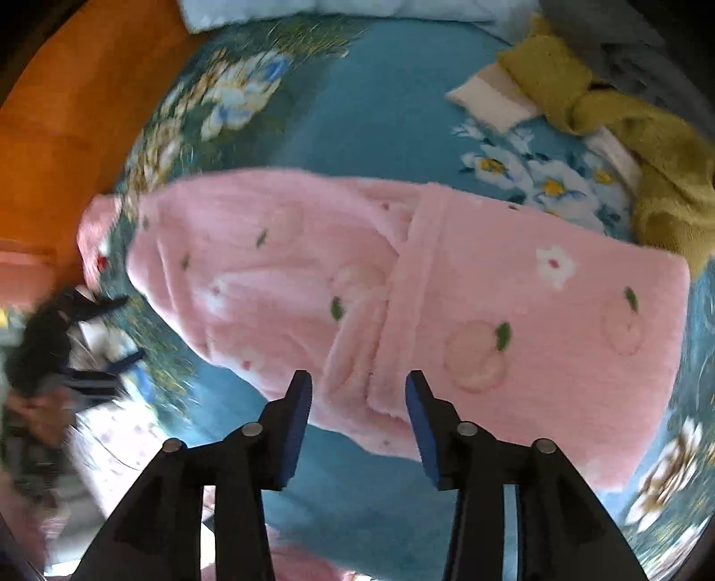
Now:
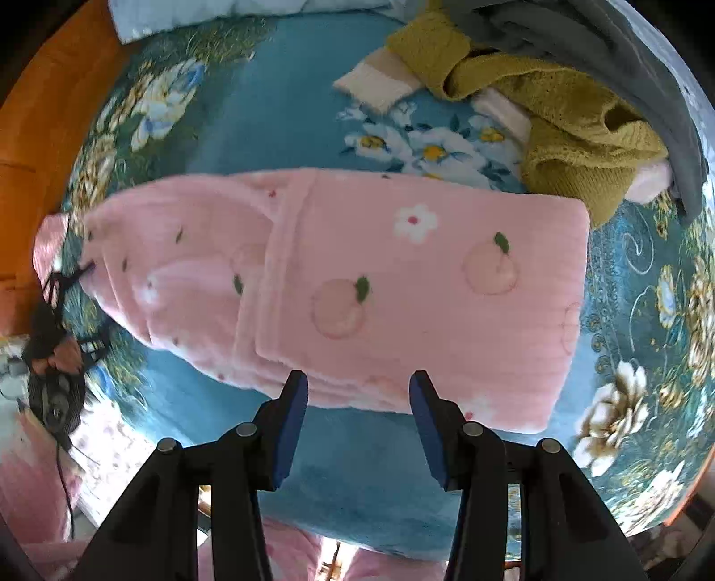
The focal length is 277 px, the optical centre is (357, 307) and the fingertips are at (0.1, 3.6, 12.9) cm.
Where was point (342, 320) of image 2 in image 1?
[479, 371]
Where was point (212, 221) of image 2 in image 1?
[306, 228]
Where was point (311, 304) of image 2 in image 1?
[445, 347]
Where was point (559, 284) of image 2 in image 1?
[670, 345]
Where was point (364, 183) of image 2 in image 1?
[498, 212]
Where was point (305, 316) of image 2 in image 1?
[439, 362]
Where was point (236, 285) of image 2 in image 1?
[334, 310]
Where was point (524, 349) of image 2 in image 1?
[632, 409]
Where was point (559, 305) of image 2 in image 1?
[667, 367]
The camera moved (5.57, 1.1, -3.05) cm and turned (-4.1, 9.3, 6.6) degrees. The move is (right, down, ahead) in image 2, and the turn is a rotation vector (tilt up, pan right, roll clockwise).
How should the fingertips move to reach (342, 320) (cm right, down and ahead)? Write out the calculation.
Match in image 1: (479, 371)
Lens distortion: too large to triangulate
Depth ~ 19.9 cm
Right of the camera = (x - centre x) * depth / focal length = (342 - 357) * 19.9 / 277 = -1.1 cm
Down from the camera = (y - centre y) * depth / focal length = (320 - 307) * 19.9 / 277 = 0.9 cm
Offset = (right, down, depth) - fingertips = (-1.1, 0.9, 19.9) - (0.1, 3.6, 12.9) = (-1.2, -2.7, 7.0) cm
Would the fingertips close on that exact spot? no
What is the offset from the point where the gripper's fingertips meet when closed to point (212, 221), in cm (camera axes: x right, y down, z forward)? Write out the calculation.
Match in image 1: (306, 228)
Lens distortion: too large to triangulate
Depth ~ 22.8 cm
Right of the camera ~ -13.8 cm
Down from the camera ~ -8.1 cm
Offset = (right, down, depth) - fingertips = (-13.8, -8.1, 22.8) - (0.1, 3.6, 12.9) = (-13.9, -11.7, 9.9) cm
Would the fingertips close on that exact spot? no
